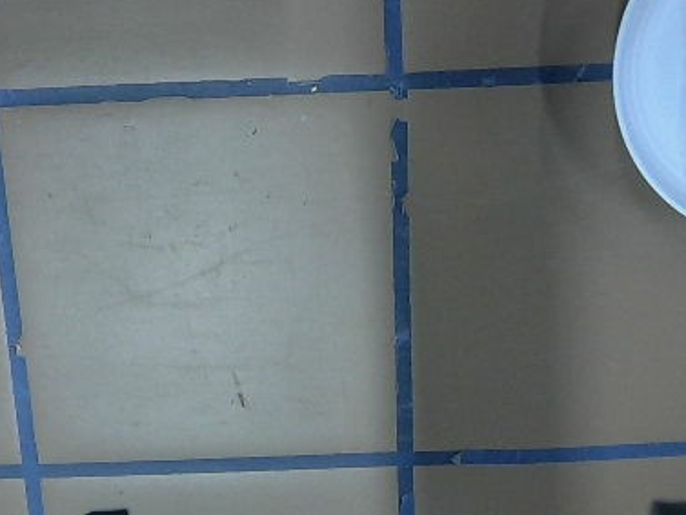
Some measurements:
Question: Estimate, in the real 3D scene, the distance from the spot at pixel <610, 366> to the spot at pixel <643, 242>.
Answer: 8.1 cm.

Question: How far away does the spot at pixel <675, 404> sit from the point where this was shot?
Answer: 54.2 cm.

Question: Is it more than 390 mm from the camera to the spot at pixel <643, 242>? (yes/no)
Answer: Yes.

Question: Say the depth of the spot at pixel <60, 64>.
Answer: 48.1 cm.

